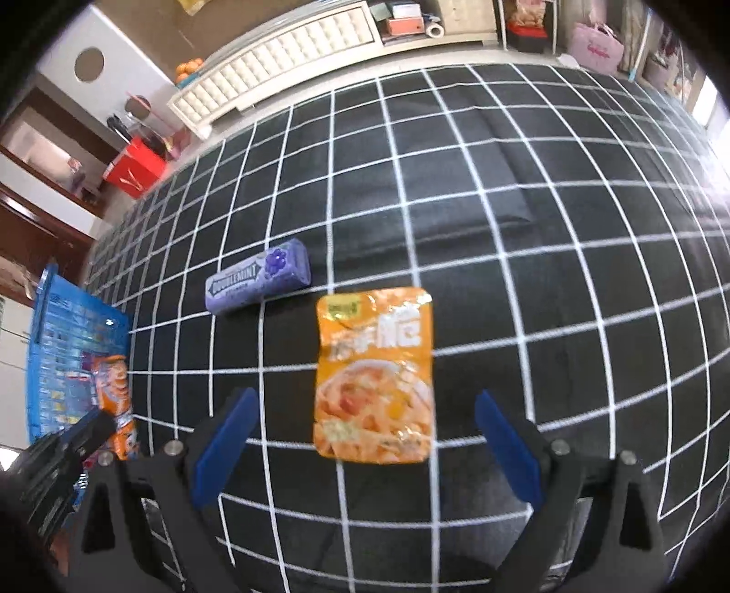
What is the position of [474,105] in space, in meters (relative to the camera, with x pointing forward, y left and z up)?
(0.180, -0.094, 0.178)

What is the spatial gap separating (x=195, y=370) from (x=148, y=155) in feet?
6.49

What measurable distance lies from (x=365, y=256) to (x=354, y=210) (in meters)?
0.04

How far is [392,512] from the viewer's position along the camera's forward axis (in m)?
0.12

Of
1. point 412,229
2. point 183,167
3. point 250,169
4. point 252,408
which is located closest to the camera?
point 252,408

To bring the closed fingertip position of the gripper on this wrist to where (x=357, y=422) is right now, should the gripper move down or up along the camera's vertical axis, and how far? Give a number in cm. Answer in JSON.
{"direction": "down", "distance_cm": 2.2}

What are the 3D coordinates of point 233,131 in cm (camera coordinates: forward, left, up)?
(113.3, 70.1, 94.8)

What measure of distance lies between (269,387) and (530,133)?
0.871ft

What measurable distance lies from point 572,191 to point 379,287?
0.489 feet

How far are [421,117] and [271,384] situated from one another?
23.7 centimetres

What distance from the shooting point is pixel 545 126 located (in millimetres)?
155

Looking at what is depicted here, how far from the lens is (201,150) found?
3.965 ft

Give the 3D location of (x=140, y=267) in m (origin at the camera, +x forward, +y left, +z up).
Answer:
(0.269, 0.289, 0.055)

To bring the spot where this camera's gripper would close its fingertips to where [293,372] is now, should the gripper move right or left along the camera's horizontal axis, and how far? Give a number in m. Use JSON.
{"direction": "left", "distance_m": 0.045}

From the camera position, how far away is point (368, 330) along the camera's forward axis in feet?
0.48

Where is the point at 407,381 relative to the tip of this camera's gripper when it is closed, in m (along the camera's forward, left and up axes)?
(0.005, -0.019, 0.001)

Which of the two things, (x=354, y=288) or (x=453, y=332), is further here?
(x=354, y=288)

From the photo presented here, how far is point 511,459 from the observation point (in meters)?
0.07

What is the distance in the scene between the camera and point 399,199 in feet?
0.57

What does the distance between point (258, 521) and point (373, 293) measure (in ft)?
0.57

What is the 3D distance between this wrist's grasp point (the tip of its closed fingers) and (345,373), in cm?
2.1

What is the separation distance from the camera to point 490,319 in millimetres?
136

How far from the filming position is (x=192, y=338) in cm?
19.9

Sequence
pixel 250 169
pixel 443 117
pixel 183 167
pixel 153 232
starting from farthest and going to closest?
pixel 183 167, pixel 153 232, pixel 250 169, pixel 443 117

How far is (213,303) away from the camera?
0.575 ft

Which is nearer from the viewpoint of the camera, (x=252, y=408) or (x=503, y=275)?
(x=252, y=408)

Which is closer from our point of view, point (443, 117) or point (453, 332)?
point (453, 332)
